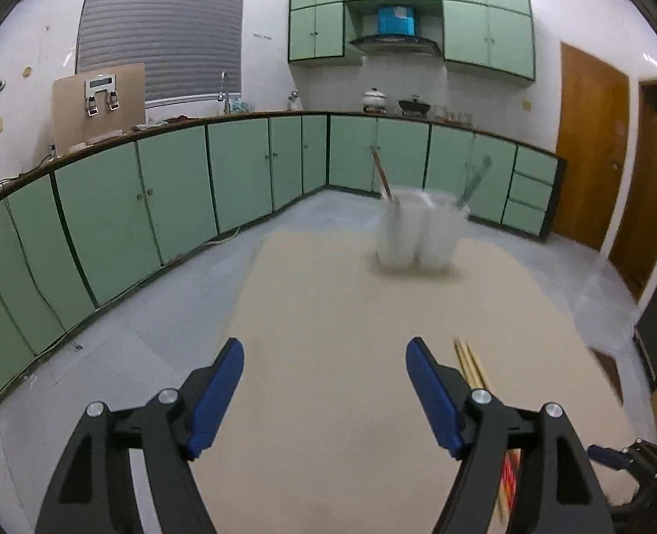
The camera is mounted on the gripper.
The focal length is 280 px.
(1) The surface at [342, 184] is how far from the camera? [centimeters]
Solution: 258.5
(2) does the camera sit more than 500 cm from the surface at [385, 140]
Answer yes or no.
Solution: no
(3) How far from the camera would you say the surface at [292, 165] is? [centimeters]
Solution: 205.1
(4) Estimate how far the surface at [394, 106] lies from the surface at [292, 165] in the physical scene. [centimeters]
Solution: 133.0
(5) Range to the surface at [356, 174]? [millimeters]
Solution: 2462
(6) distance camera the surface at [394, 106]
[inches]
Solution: 95.2
